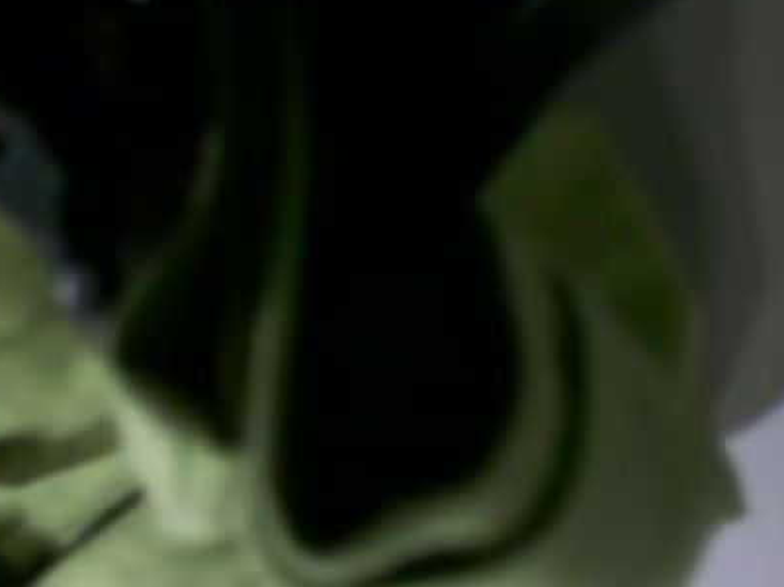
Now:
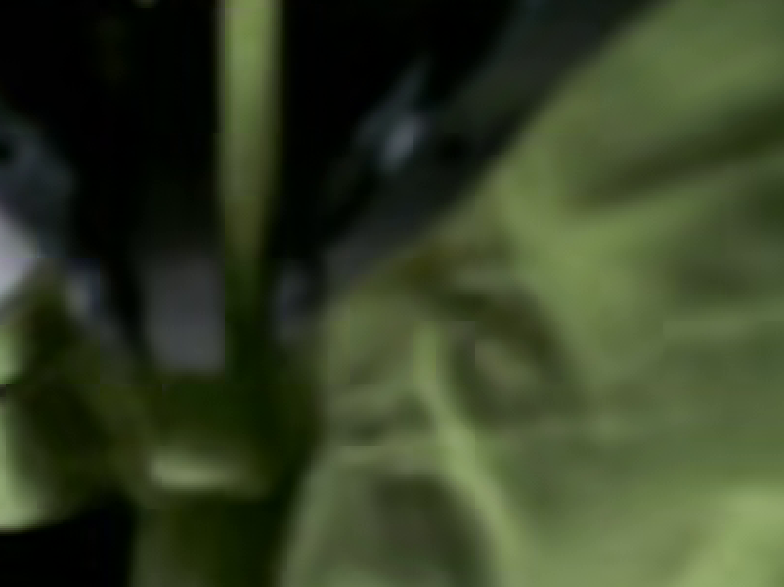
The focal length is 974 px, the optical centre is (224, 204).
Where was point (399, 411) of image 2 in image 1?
[2, 468]
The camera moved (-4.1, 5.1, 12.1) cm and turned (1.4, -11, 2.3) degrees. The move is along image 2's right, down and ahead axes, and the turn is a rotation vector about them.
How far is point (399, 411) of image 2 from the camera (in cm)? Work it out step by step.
Match in image 1: (2, 468)
Lens distortion: too large to triangulate
Depth ≈ 18.5 cm
